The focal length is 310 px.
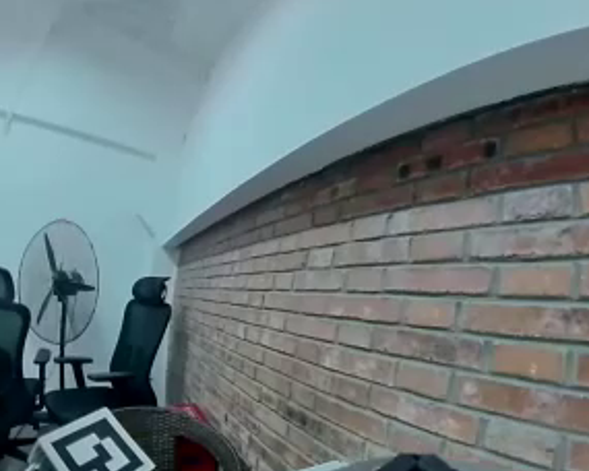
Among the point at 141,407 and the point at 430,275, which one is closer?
the point at 430,275

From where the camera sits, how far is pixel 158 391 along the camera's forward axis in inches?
90.63

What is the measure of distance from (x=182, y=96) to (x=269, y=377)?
2888 millimetres

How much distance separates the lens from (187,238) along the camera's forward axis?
2.23 meters

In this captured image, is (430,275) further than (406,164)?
No

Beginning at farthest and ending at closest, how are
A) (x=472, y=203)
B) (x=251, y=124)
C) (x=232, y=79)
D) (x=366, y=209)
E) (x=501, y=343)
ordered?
(x=232, y=79)
(x=251, y=124)
(x=366, y=209)
(x=472, y=203)
(x=501, y=343)

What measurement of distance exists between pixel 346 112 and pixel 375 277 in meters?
0.34

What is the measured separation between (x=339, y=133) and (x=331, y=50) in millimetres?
301

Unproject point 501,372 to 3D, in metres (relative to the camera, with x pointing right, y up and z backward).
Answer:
(0.277, -0.187, -0.335)

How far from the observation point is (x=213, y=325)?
4.853 ft

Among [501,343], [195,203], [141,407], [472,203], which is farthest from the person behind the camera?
[195,203]

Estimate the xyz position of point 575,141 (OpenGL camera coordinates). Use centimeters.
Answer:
(38.4, 16.4, -33.2)

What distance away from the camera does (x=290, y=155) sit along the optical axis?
818 millimetres

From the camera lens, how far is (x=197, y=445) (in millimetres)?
1107

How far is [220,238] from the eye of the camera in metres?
1.70

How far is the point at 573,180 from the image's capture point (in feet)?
1.06

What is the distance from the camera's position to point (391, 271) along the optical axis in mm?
586

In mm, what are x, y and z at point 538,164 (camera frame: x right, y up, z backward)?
(351, 128, -378)

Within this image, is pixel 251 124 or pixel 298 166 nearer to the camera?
pixel 298 166

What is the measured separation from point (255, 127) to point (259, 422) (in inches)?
38.30

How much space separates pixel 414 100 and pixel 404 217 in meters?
0.22

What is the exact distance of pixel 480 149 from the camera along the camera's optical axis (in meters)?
0.48

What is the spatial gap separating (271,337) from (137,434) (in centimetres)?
58.8
